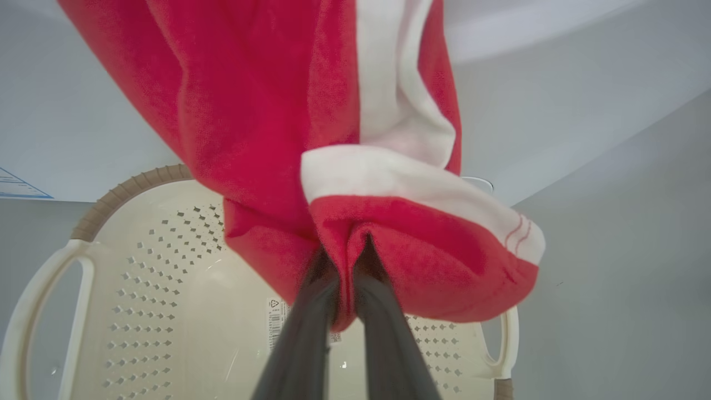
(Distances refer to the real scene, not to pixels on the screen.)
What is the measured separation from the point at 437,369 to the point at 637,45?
0.830 feet

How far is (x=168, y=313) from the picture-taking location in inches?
8.82

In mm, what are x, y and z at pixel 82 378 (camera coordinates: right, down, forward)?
(-165, 101, 151)

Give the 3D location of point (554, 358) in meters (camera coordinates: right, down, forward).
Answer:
(0.262, 0.195, 0.346)

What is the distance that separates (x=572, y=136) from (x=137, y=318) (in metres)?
0.37

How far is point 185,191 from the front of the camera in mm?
192

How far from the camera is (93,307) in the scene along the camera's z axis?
16.1 centimetres

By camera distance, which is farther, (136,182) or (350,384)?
(350,384)

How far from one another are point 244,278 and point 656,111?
369 millimetres

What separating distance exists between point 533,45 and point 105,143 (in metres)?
0.30

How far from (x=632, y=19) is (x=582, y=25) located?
0.03m

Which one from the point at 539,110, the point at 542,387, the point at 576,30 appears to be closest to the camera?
the point at 576,30

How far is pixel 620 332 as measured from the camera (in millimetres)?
398

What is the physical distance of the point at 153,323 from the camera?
0.21 meters

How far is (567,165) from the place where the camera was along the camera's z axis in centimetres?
26.1

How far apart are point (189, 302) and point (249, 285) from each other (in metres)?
0.05

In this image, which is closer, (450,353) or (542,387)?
(450,353)

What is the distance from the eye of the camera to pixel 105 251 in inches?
6.59

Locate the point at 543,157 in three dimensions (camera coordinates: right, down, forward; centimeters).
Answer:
(17.1, -4.9, 24.4)

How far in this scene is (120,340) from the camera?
7.20 inches

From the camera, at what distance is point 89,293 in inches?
6.18

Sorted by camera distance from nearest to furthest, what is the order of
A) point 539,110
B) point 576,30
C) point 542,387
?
point 576,30
point 539,110
point 542,387
